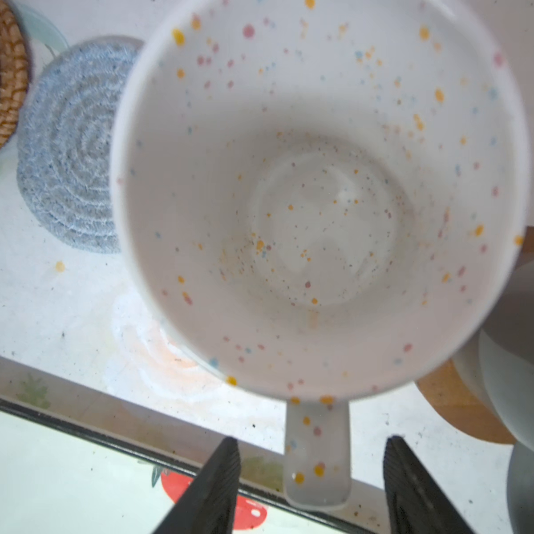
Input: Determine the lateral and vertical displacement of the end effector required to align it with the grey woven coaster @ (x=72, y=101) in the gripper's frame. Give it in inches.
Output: 5 to the left, 4 up
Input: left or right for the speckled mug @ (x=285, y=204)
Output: left
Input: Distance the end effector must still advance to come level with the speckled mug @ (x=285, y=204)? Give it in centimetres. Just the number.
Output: 9
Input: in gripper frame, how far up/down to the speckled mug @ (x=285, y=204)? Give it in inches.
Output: 2 up
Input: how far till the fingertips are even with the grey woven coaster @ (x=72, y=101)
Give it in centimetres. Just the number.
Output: 13
